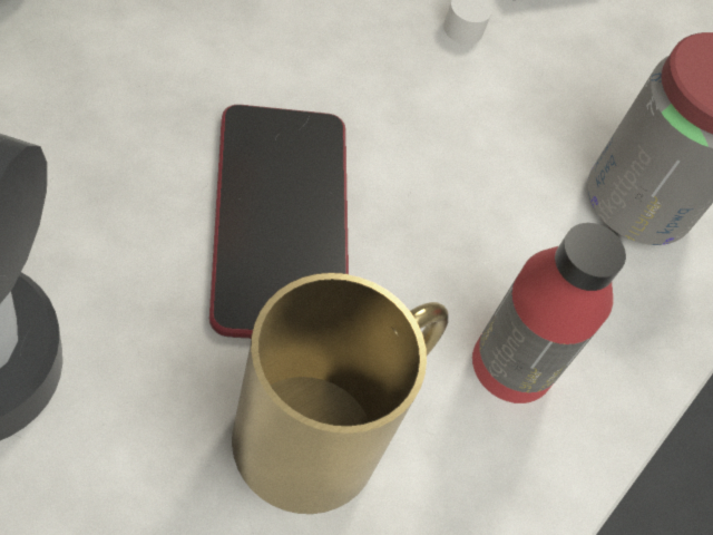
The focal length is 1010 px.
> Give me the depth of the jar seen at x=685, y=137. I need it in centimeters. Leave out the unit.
55
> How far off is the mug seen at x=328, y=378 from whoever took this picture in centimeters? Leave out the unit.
54
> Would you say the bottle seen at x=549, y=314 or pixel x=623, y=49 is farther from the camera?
pixel x=623, y=49
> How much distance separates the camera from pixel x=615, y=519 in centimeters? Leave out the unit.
129
